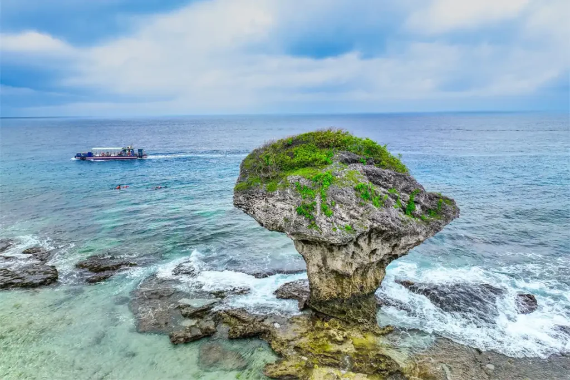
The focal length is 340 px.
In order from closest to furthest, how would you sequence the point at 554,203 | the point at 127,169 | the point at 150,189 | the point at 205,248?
the point at 205,248 < the point at 554,203 < the point at 150,189 < the point at 127,169

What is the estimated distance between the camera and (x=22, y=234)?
3644 cm

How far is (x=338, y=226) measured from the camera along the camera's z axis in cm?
1742

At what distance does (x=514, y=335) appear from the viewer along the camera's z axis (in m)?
20.4

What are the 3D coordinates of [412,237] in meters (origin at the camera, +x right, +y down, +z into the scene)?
(6.99, 2.60, 18.61)

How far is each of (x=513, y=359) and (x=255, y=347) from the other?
47.1 ft

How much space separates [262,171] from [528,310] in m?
20.0

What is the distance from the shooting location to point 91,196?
51.0 metres

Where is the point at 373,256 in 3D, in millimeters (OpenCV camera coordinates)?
(5101, 3830, 19578)

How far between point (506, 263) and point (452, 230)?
7.61 m

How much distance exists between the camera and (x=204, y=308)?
23.1 metres

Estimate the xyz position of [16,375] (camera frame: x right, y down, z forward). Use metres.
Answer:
(-14.15, 9.81, 17.88)

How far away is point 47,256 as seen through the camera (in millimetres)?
31141

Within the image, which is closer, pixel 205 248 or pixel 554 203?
pixel 205 248

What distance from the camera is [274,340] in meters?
19.7

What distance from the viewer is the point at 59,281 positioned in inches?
1068

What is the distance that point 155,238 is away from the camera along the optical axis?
35.5 metres

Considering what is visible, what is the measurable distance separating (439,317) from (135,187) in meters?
50.2

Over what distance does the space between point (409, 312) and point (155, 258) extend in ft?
72.7

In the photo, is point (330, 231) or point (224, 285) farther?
point (224, 285)

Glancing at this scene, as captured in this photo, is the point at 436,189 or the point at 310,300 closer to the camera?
the point at 310,300

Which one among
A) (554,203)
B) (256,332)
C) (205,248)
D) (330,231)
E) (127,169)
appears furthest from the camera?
(127,169)

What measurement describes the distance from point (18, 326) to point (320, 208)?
20.9 meters
